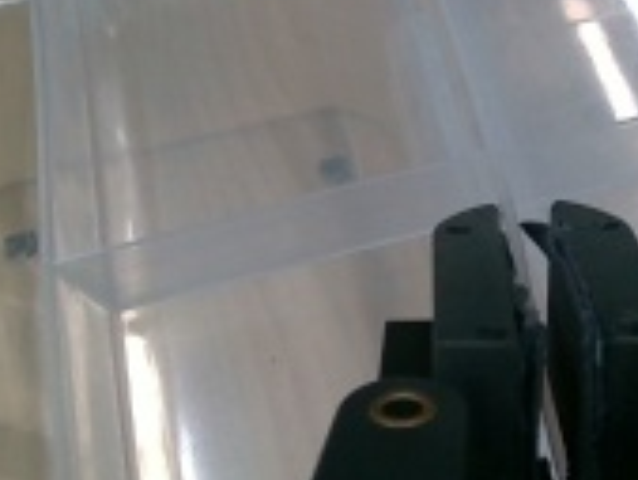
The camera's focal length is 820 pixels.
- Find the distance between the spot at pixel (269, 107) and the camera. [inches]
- Somewhere near 13.3 in.
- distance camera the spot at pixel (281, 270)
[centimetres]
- I'd say 31.0 cm.
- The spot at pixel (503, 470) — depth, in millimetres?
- I'd estimate 78 mm.
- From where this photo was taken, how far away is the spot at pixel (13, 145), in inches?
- About 13.7 in.
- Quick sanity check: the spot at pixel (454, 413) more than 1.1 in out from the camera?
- Yes
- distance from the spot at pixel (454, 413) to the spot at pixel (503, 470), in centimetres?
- That's roughly 1.3 cm.
